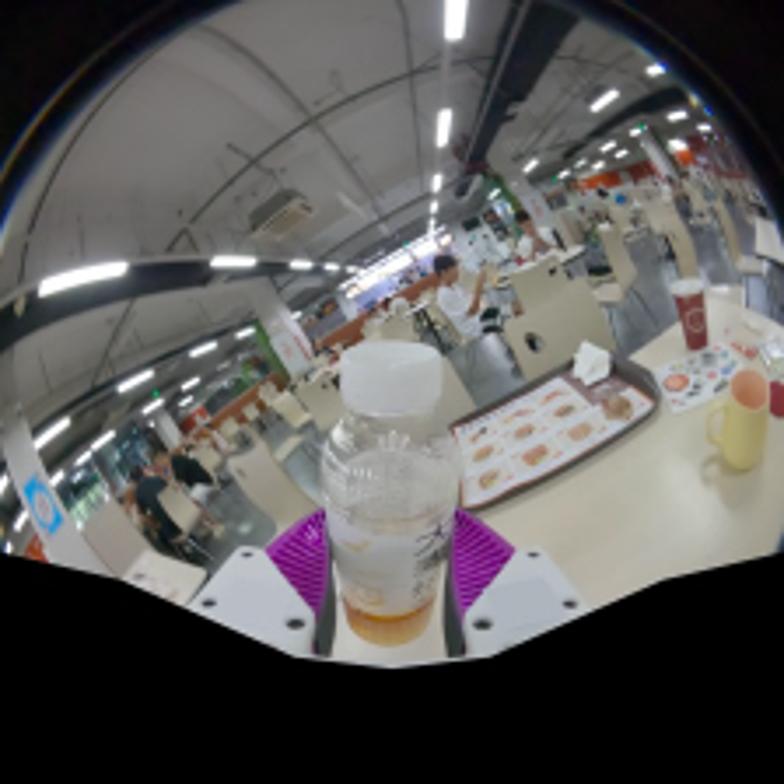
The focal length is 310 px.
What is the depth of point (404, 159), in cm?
470.2
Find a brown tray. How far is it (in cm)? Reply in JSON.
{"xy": [631, 372], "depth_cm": 42.5}
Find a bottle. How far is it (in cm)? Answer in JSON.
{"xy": [390, 474], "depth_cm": 9.4}
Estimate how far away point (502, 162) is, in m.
5.371
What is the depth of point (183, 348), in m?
5.935
